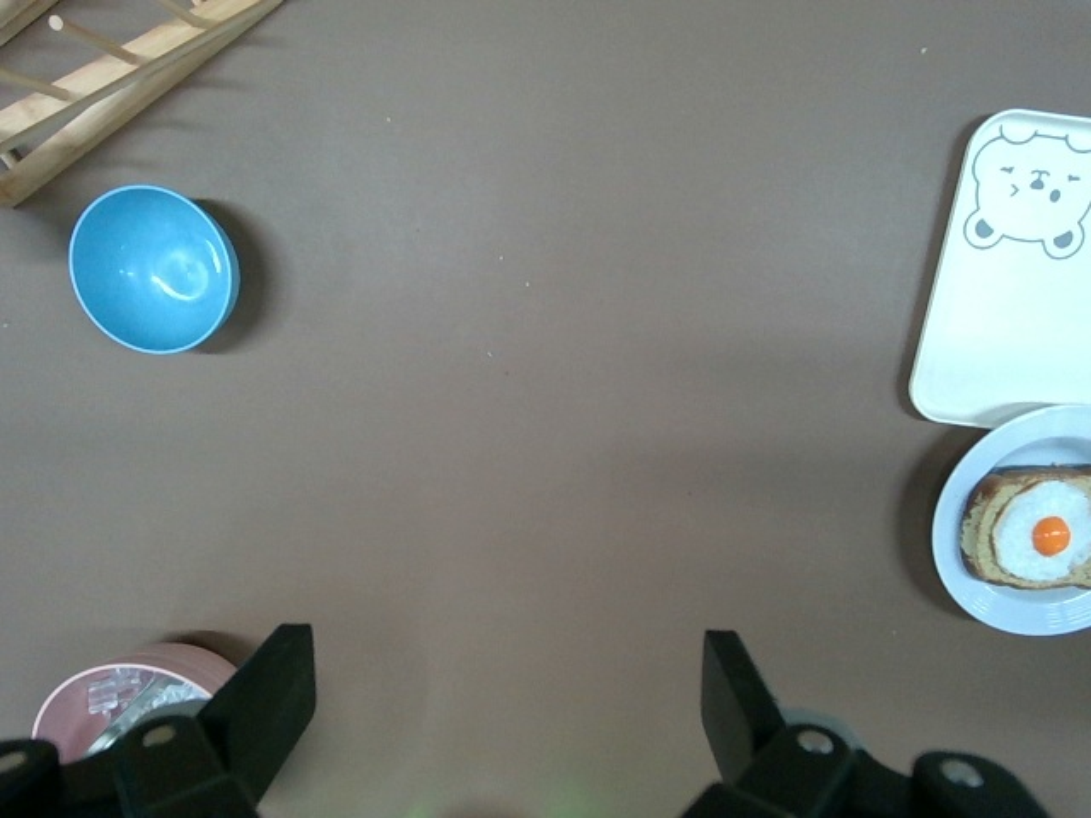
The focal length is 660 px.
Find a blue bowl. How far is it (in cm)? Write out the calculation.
Position in the image: (154, 264)
Opposite edges: (96, 324), (207, 213)
Size in the image = sqrt((207 - 96)**2 + (324 - 213)**2) = 157 px
Physical size ~ 13.3 cm
Distance from the camera = focal length * physical size / size in the image = 660 * 13.3 / 157 = 55.9 cm
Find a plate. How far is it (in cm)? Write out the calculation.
Position in the image: (1006, 336)
Opposite edges: (1000, 115), (1000, 425)
Size in the image = 425 - 115 = 310 px
Physical size ~ 26.8 cm
Distance from the camera = focal length * physical size / size in the image = 660 * 26.8 / 310 = 57.1 cm
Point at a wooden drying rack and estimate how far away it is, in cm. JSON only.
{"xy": [74, 111], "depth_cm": 52.3}
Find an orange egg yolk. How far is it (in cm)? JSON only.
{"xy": [1050, 532], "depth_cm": 57.2}
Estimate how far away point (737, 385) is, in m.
0.60
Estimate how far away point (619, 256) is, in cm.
58.1
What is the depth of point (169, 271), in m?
0.58
